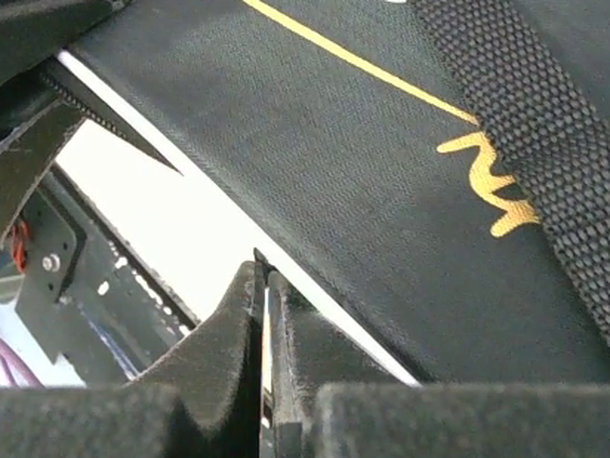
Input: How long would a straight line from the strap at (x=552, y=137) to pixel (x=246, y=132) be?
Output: 6.5 centimeters
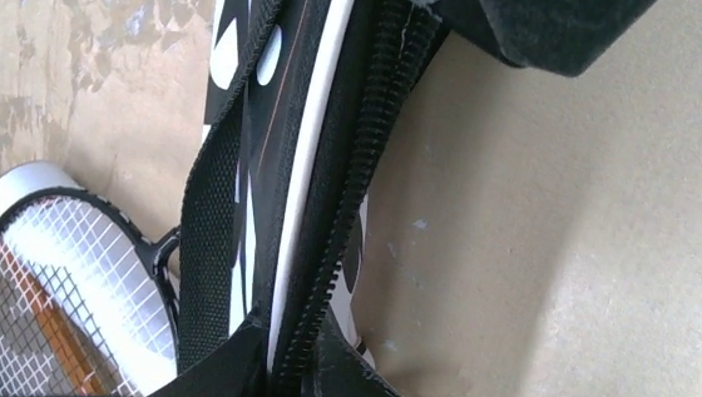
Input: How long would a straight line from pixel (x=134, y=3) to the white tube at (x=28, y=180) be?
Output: 14.2 centimeters
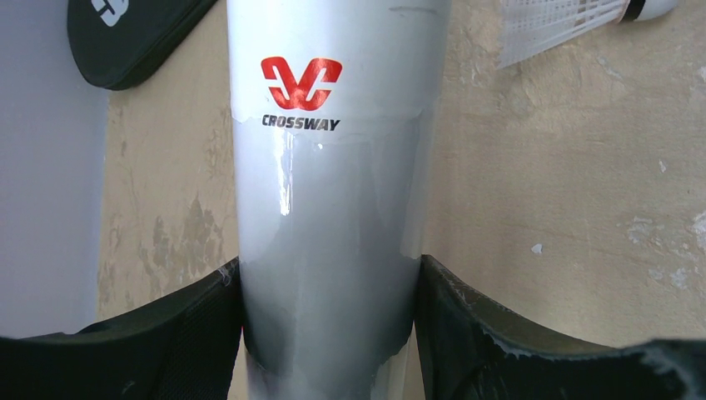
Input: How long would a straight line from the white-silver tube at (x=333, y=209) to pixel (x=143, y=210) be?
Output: 45.3 centimeters
